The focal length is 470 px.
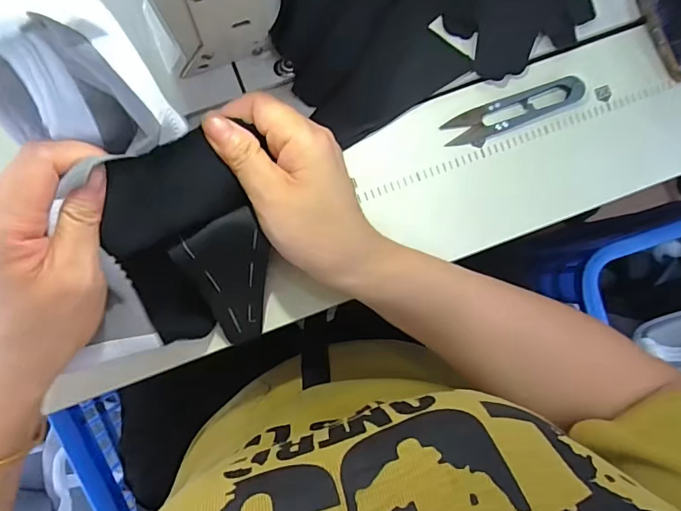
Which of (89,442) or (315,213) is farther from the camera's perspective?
(89,442)

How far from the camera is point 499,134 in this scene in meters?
0.34

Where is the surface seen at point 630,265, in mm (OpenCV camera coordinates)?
(404, 15, 662)

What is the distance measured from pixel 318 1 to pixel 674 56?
262 millimetres

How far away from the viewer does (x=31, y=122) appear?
0.708ft

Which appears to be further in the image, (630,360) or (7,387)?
(630,360)

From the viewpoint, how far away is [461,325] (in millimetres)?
295

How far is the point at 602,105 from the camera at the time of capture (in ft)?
1.13

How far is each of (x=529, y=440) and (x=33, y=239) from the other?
23.0 cm

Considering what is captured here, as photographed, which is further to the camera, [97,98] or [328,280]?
[328,280]

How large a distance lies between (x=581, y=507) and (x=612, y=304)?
0.61m

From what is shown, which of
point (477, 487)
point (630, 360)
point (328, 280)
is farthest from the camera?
point (630, 360)

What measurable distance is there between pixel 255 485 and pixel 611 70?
0.36 metres

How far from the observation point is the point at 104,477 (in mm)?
470

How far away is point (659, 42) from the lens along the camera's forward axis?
341mm

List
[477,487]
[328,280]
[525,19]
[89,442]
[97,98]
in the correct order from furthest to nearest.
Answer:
[89,442], [525,19], [328,280], [97,98], [477,487]

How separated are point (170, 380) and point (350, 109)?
0.31 metres

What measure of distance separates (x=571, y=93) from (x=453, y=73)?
0.278 feet

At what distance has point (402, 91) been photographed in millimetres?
333

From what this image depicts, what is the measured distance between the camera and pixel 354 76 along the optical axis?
31.5 cm

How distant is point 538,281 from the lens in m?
0.62

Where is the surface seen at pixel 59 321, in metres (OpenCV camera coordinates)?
(-0.133, 0.031, 0.224)

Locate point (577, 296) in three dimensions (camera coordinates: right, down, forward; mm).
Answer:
(267, 46, 533)
